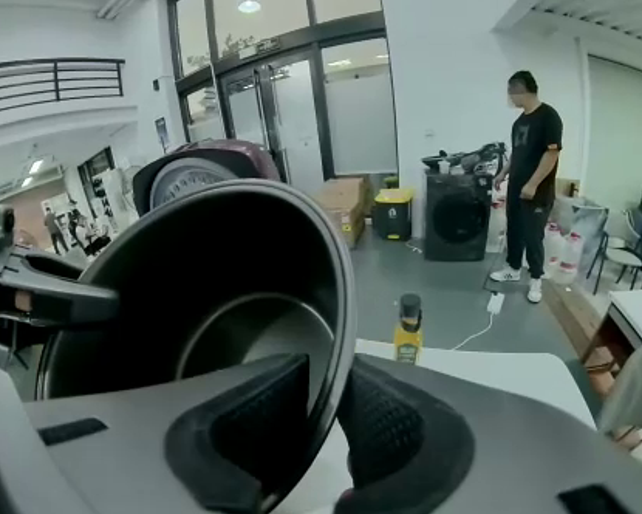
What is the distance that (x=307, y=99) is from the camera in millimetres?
2739

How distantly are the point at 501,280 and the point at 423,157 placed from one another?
1.576 metres

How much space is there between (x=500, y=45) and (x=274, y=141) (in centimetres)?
311.3

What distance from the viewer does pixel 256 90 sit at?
2.830 metres

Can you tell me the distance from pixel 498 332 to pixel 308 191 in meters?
2.909

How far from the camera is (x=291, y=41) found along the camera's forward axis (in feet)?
7.607

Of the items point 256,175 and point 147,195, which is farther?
point 147,195

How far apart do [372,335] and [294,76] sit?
3.220 m

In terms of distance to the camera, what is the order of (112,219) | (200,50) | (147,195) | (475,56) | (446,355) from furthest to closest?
(112,219) → (200,50) → (475,56) → (446,355) → (147,195)

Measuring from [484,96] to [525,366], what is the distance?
2755mm

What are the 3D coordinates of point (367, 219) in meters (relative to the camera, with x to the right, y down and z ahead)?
(0.638, -0.518, 3.147)

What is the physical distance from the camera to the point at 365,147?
282.9 cm

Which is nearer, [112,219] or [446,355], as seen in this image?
[446,355]

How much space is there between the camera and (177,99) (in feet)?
10.346

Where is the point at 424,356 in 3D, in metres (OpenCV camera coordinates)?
(0.229, 0.225, 0.480)

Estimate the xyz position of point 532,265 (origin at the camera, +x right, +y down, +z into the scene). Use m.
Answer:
(1.716, 0.102, 1.514)

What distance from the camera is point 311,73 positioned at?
2.531 m

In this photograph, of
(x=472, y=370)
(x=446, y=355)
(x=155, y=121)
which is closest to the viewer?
(x=472, y=370)

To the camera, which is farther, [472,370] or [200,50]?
[200,50]

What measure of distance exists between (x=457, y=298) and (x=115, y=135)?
6278 mm

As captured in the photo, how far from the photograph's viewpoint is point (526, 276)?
169.1cm

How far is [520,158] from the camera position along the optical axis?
1.342 m

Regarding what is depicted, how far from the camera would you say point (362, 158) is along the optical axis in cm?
291.7
